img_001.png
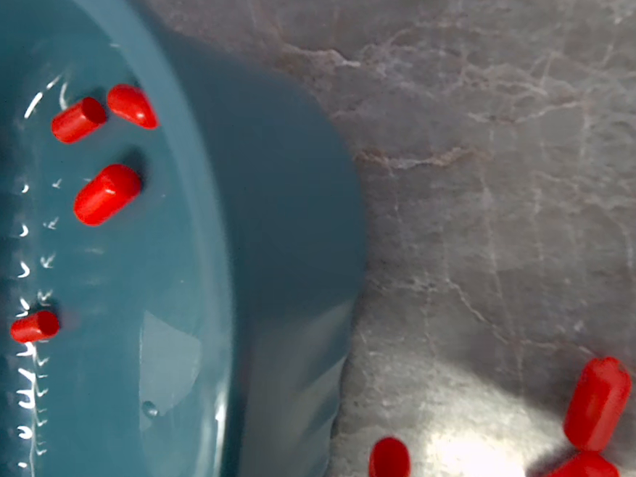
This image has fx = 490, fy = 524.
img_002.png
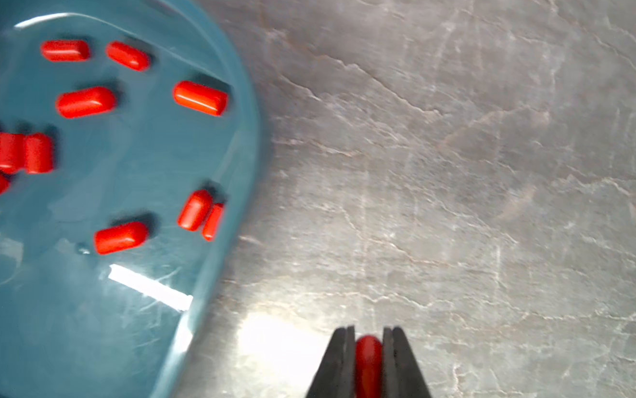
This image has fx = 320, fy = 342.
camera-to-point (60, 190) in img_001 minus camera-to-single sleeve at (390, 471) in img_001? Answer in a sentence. How much farther point (60, 190) in img_001 is than the single sleeve at (390, 471) in img_001 from the camera: 3.9 in.
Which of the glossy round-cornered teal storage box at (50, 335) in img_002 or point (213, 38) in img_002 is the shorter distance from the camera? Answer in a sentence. Of point (213, 38) in img_002 and the glossy round-cornered teal storage box at (50, 335) in img_002, the one nearer the lens is point (213, 38) in img_002.
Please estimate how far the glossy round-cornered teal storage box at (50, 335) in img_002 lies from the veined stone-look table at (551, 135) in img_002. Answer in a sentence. The segment joining the glossy round-cornered teal storage box at (50, 335) in img_002 and the veined stone-look table at (551, 135) in img_002 has a length of 11.1 in.
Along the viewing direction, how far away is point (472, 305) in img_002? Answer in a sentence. The z-distance from the camera to point (472, 305) in img_002 is 6.9 in.
